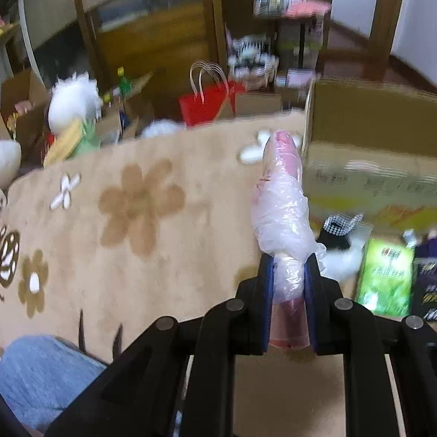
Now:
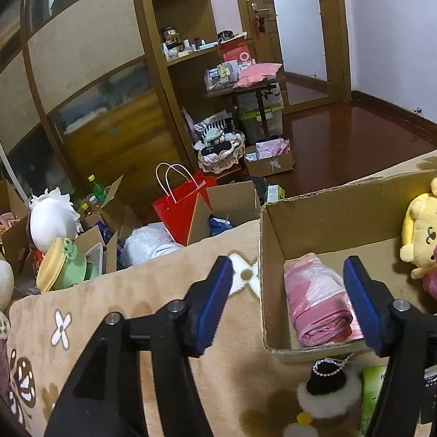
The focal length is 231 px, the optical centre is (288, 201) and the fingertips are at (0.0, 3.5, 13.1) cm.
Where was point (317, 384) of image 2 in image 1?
[325, 241]
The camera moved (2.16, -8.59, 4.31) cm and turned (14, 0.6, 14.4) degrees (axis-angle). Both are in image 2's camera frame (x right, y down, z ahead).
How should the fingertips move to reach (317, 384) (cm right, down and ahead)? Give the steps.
Match in image 1: (325, 241)
Lens distortion: too large to triangulate
Depth ≈ 15.7 cm
Right of the camera ≈ 2.6 cm
Down from the camera ≈ 16.4 cm
Offset = (right, down, depth) − fingertips = (2.6, 16.4, 15.7) − (0.0, 3.5, 13.1) = (2.6, 12.9, 2.6) cm
Is that point where the fingertips would close? no
